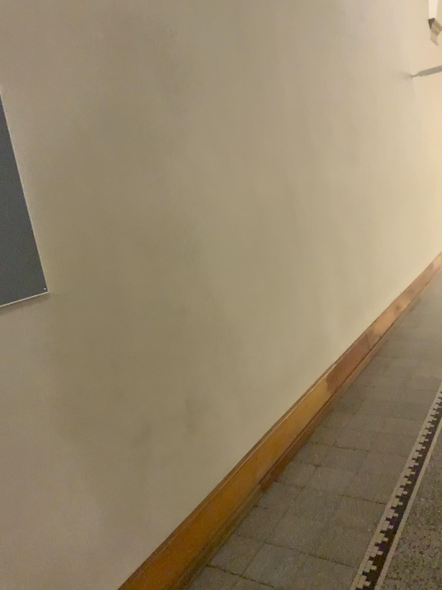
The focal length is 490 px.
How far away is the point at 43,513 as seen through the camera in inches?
55.8

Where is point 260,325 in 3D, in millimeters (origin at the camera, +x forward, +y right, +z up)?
(2514, 207, -188)

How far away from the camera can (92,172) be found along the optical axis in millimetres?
1618

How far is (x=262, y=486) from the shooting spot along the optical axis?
2.37 meters

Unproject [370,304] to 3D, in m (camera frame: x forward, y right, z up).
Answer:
(4.10, 1.27, -0.13)

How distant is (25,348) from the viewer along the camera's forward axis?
139 cm

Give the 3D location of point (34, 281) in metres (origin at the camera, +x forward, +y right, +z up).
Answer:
(1.40, -0.53, 0.02)

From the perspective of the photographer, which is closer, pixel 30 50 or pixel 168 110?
pixel 30 50

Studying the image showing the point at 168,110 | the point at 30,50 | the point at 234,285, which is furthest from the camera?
the point at 234,285

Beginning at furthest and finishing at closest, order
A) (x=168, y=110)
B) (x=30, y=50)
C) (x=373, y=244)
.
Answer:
(x=373, y=244)
(x=168, y=110)
(x=30, y=50)

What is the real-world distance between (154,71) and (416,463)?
7.02ft

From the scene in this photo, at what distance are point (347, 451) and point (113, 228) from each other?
174cm

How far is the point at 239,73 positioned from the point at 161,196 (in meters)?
0.93

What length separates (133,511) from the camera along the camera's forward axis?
5.63 ft

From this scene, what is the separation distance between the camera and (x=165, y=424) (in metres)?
1.89

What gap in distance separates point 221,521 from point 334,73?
3.04 m

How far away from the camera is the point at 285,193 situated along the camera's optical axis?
9.19ft

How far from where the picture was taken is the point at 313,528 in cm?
205

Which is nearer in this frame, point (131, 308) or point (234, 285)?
point (131, 308)

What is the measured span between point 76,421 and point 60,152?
839 mm

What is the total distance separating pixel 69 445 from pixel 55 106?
1.04m

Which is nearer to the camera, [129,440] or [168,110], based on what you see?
[129,440]

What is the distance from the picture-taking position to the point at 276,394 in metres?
2.63
